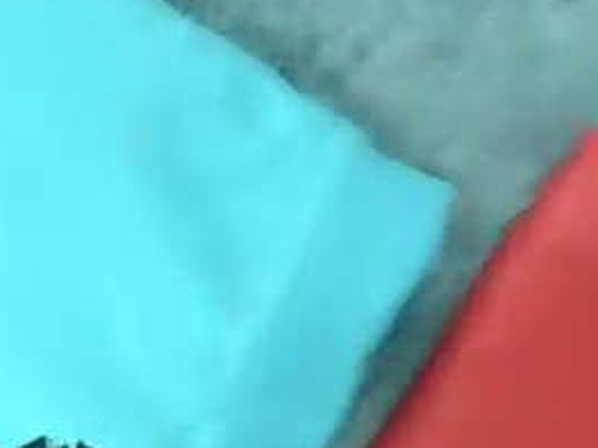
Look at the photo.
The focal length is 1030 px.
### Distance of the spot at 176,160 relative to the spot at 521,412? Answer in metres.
A string stretched from the spot at 521,412 to the spot at 176,160 would measure 0.073 meters.

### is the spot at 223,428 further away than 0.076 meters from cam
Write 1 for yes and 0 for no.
1

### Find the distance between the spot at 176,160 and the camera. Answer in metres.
From the lens, the spot at 176,160 is about 0.174 meters away.

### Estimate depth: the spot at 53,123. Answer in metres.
Looking through the camera, the spot at 53,123 is about 0.170 meters away.

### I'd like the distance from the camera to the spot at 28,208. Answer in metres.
Along the camera's viewing axis, the spot at 28,208 is 0.172 meters out.

